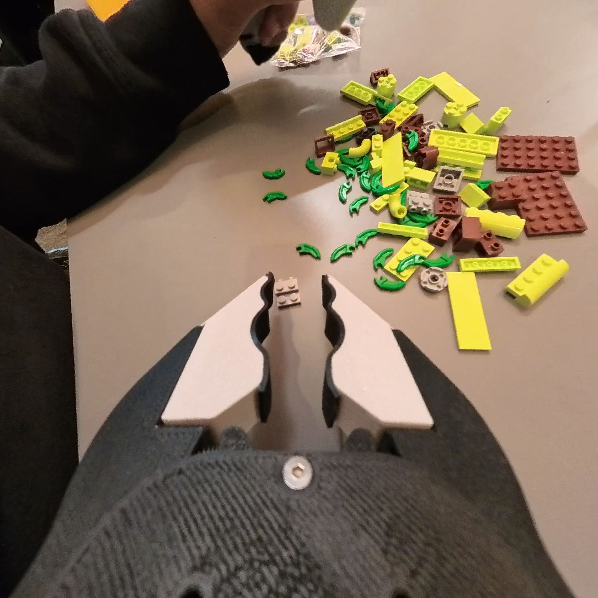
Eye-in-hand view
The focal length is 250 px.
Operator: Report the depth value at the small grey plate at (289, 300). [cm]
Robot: Around 16.8 cm
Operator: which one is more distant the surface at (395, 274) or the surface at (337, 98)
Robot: The surface at (337, 98)
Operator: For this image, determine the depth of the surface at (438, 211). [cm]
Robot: Around 17.4 cm
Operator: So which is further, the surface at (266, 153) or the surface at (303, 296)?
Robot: The surface at (266, 153)
